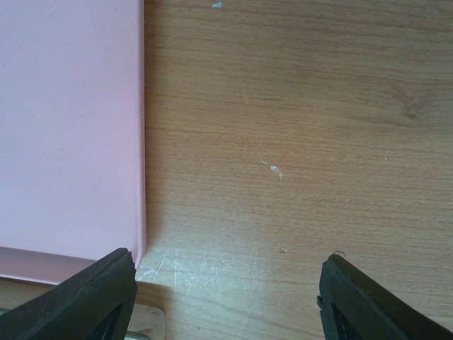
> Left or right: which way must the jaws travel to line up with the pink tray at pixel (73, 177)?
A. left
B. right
A
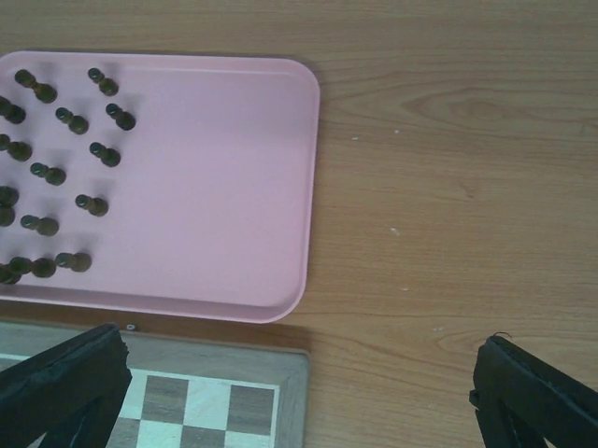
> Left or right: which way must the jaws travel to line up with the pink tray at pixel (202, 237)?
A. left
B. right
A
